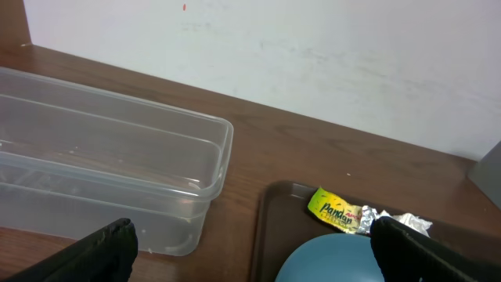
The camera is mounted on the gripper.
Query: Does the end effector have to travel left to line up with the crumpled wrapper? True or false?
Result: False.
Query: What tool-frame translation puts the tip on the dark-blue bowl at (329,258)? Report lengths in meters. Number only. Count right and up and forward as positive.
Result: 0.081, -0.154, 0.113
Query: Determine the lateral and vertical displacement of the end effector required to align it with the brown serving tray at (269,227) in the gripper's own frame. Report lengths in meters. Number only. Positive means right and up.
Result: 0.022, -0.157
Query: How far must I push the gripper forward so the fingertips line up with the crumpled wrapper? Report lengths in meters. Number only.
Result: 0.185
